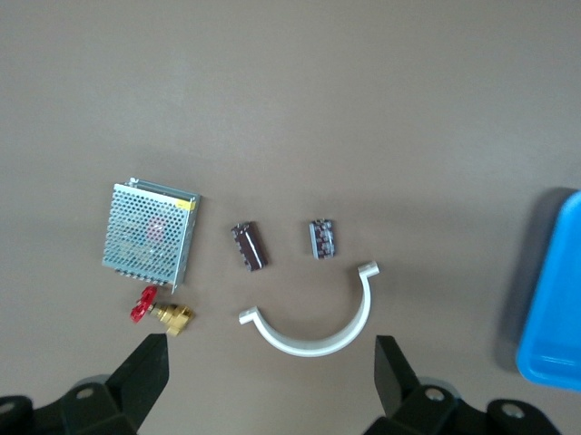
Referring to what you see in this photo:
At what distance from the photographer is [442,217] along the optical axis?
46.3 centimetres

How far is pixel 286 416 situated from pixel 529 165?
485mm

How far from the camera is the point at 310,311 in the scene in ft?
1.616

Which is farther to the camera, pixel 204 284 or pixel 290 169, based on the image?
pixel 204 284

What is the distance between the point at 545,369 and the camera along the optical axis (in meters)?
0.470

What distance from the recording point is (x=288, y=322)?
0.496 meters

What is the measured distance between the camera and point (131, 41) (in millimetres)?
442

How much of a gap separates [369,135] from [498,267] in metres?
0.250

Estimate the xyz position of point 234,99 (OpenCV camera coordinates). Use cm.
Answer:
(-7.5, -15.7, 44.9)

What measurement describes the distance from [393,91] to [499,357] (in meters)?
0.395

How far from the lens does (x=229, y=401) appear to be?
1.706 ft

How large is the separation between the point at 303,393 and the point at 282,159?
34.0 centimetres

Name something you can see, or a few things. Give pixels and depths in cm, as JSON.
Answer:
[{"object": "red handle", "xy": [143, 304], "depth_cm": 46.3}]

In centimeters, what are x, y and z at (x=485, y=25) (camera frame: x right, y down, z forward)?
(23.3, -23.8, 42.3)

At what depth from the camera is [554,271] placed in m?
0.433

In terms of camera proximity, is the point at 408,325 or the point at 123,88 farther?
the point at 408,325

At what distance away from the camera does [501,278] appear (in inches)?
18.62
